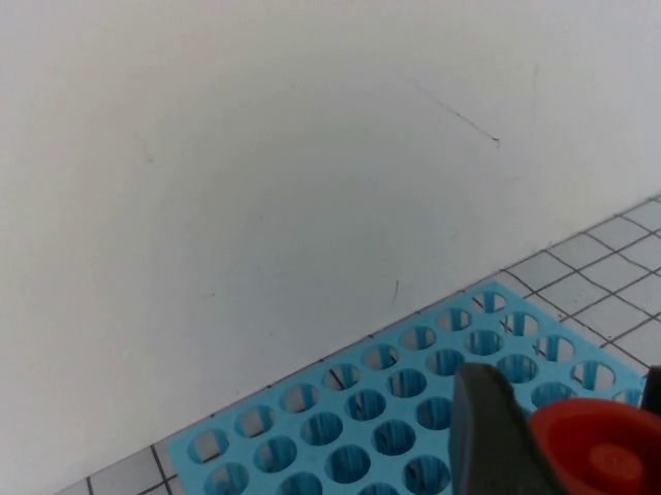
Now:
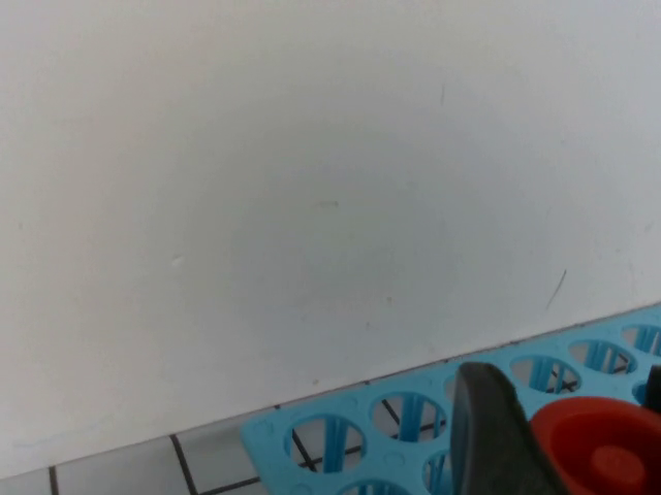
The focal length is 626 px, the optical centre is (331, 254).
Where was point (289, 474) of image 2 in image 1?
[195, 467]
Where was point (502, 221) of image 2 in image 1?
[333, 269]
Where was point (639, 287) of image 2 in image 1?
[460, 275]
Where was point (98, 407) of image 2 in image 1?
[101, 437]
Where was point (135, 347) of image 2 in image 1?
[112, 401]
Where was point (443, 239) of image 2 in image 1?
[294, 291]
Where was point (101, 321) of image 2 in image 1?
[87, 393]
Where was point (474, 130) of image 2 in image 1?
[291, 227]
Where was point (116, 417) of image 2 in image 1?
[113, 439]
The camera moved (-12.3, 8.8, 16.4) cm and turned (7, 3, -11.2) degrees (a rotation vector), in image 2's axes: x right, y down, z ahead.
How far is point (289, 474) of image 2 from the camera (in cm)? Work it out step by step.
Match in image 1: (195, 467)
Lens distortion: small
Without the rotation = (195, 467) rotated by (-7, -3, 11.2) degrees = (104, 523)
Disparity in x = 104 - 289 = -185 px
Pixels from centre = 104 - 331 = -227 px
Depth = (focal length * move right - pixels from centre * move ahead) / disparity = (626 * (-12.3) - (-227) * 16.4) / (-185) = (-7699.8 - (-3722.8)) / (-185) = -3977 / (-185) = 21.5 cm
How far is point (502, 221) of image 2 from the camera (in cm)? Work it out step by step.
Match in image 1: (333, 269)
Lens distortion: small
Without the rotation = (333, 269) rotated by (-7, -3, 11.2) degrees = (290, 343)
Disparity in x = 290 - 502 = -212 px
Pixels from centre = 290 - 331 = -41 px
Depth = (focal length * move right - pixels from centre * move ahead) / disparity = (626 * (-12.3) - (-41) * 16.4) / (-212) = (-7699.8 - (-672.4)) / (-212) = -7027.4 / (-212) = 33.1 cm
